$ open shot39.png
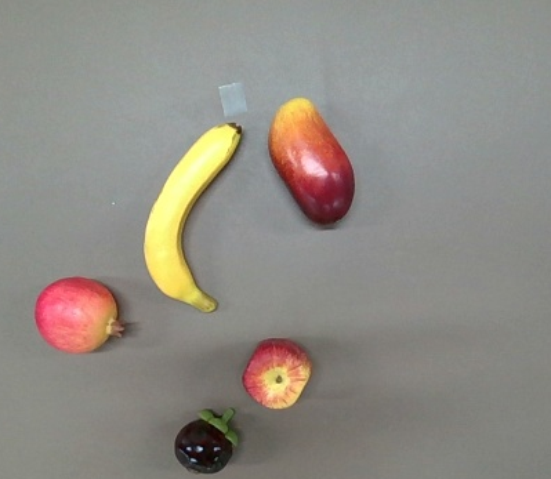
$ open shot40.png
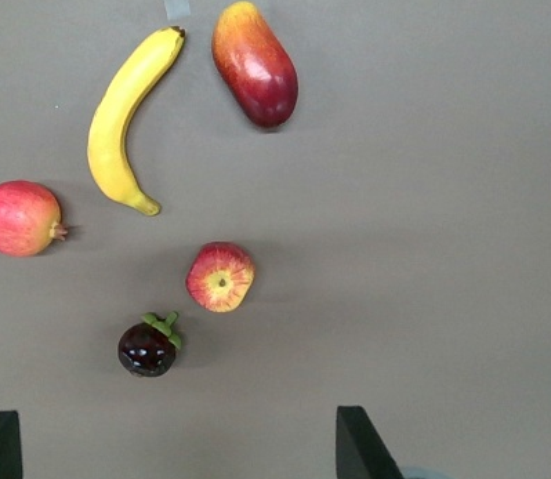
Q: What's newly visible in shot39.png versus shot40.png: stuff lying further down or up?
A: Up
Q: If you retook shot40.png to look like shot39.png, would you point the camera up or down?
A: Up
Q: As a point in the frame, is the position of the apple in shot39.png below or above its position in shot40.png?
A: Below
